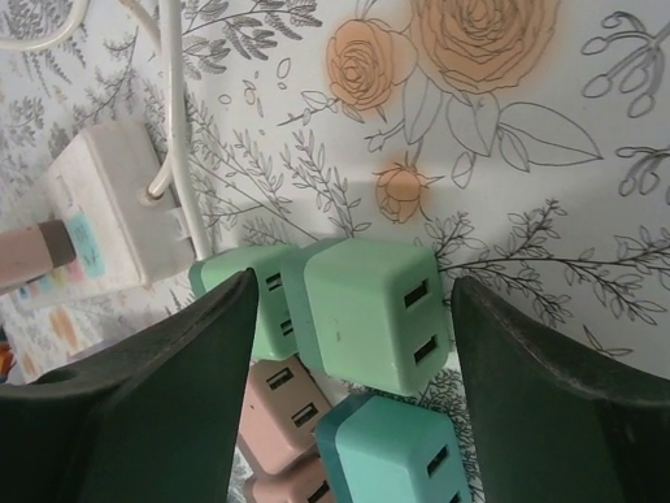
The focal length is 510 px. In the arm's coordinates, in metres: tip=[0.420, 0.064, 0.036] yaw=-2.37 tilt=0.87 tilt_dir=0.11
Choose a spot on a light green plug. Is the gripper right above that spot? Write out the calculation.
Light green plug: pixel (372, 313)
Going straight down, the gripper lands at: (354, 285)
Error right in the picture ≈ 0.011 m
Error up in the picture ≈ -0.003 m
Picture right, in the arm's axes = (cos(yaw), sin(yaw)) = (cos(-2.37), sin(-2.37)) = (-0.717, -0.697)
Picture up, in the arm's axes = (-sin(yaw), cos(yaw)) = (0.697, -0.717)
Move = error right * picture right + error up * picture up = 0.011 * (-0.717, -0.697) + (-0.003) * (0.697, -0.717) = (-0.010, -0.006) m
Goal = tip + move = (0.420, 0.064) + (-0.010, -0.006) = (0.410, 0.058) m
Distance to move = sqrt((-0.010)^2 + (-0.006)^2) = 0.012 m
Lined up (within 0.02 m)? 0.012 < 0.02, so yes
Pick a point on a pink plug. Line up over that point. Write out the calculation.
Pink plug: pixel (14, 259)
Going straight down, the gripper lands at: (354, 285)
Error right in the picture ≈ -0.210 m
Error up in the picture ≈ -0.048 m (measured in the arm's xy plane; from this camera angle, the point appears above the landing spot)
Picture right, in the arm's axes = (cos(yaw), sin(yaw)) = (cos(-2.37), sin(-2.37)) = (-0.717, -0.697)
Picture up, in the arm's axes = (-sin(yaw), cos(yaw)) = (0.697, -0.717)
Move = error right * picture right + error up * picture up = -0.210 * (-0.717, -0.697) + (-0.048) * (0.697, -0.717) = (0.117, 0.181) m
Goal = tip + move = (0.420, 0.064) + (0.117, 0.181) = (0.537, 0.245) m
Distance to move = sqrt(0.117^2 + 0.181^2) = 0.216 m
Already lined up (within 0.02 m)? 0.216 >= 0.02, so no
